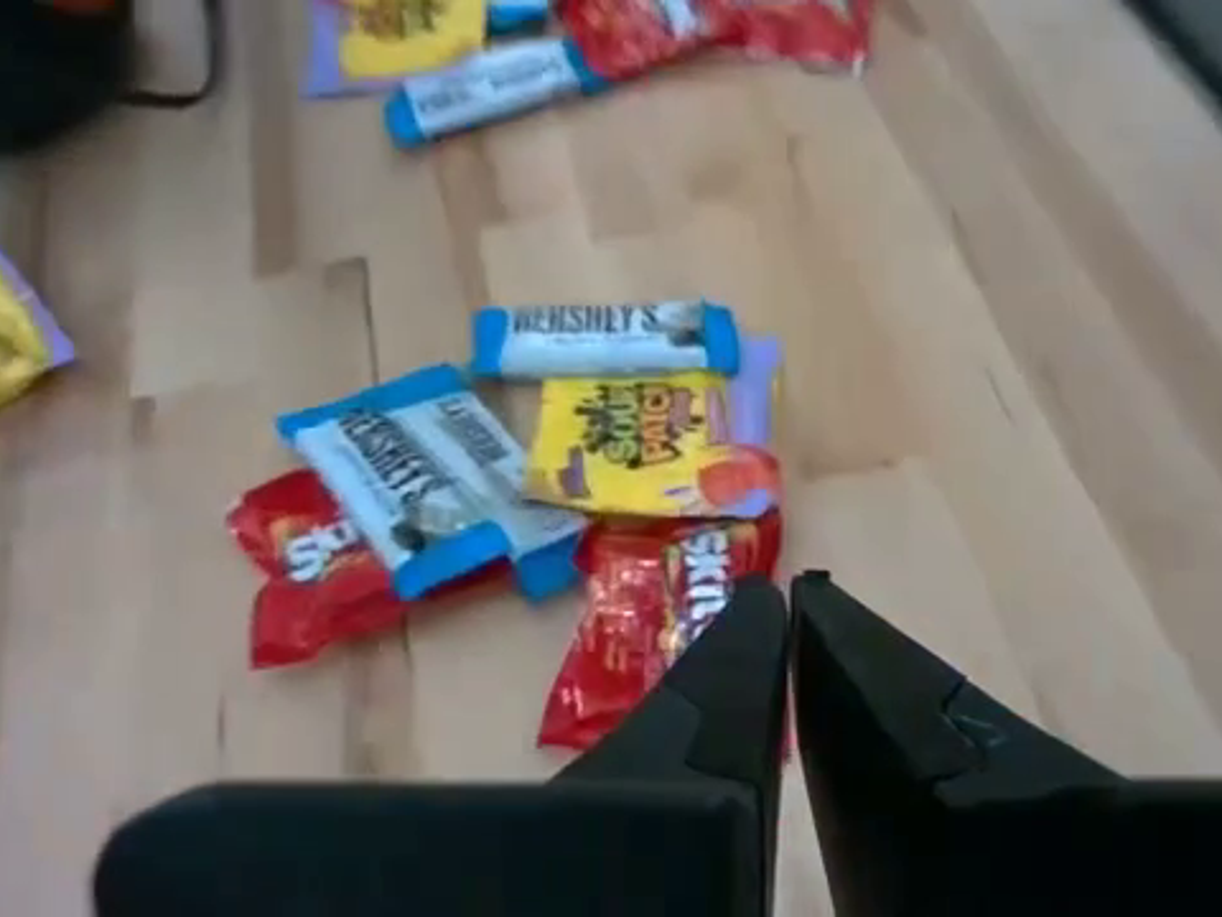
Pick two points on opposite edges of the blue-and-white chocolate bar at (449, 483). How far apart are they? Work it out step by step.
Real span: about 5.6 cm
Edge pixels: (369, 543), (511, 438)
Apparent span = sqrt((511 - 369)^2 + (543 - 438)^2) = 177 px
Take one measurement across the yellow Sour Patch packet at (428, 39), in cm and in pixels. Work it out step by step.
Real span: about 6.6 cm
Edge pixels: (342, 39), (482, 39)
Apparent span = 482 - 342 = 140 px
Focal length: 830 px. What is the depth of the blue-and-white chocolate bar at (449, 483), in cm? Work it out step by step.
Distance from the camera = focal length * real span / apparent span = 830 * 5.6 / 177 = 26.3 cm
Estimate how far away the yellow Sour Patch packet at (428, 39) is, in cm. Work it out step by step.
Distance from the camera = focal length * real span / apparent span = 830 * 6.6 / 140 = 39.1 cm
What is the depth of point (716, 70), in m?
0.371
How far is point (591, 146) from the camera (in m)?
0.349
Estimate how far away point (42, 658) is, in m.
0.248
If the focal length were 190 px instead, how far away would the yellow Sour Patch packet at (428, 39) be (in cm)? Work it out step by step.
Distance from the camera = focal length * real span / apparent span = 190 * 6.6 / 140 = 9.0 cm
